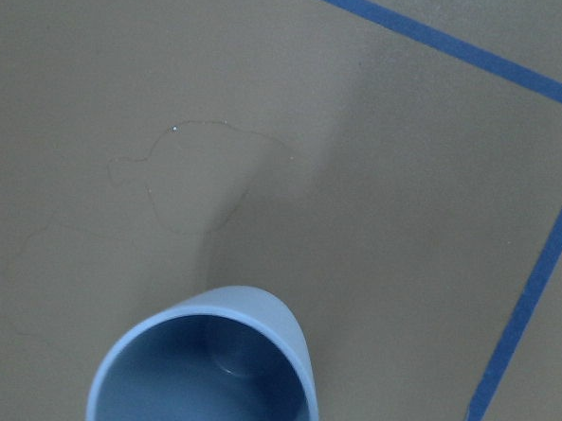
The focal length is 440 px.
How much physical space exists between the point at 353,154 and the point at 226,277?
0.103 m

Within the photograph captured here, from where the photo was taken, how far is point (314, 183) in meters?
0.252

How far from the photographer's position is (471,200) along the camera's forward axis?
245 mm

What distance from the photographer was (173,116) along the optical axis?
0.257 m

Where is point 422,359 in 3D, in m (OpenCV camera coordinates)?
(0.081, 0.085, 0.249)

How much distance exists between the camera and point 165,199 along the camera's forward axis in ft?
0.847

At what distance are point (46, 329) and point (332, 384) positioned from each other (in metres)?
0.173

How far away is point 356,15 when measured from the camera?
24.8 centimetres

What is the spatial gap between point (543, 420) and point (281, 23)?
272 millimetres

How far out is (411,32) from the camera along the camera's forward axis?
0.246m

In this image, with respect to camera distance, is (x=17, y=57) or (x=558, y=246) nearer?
(x=558, y=246)

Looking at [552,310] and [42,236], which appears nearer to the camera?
[552,310]

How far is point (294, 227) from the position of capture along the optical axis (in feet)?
0.830

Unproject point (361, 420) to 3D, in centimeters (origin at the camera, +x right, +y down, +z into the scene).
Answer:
(4.6, 12.1, 25.2)

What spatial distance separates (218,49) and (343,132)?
0.287 feet

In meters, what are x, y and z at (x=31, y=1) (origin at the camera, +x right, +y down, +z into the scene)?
(-0.149, -0.125, 0.262)

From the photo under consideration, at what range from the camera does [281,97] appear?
252 mm

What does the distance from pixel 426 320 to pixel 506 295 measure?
1.85 inches

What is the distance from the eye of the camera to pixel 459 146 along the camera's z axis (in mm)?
245

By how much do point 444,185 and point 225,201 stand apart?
126 millimetres

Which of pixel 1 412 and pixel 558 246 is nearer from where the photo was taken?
pixel 558 246
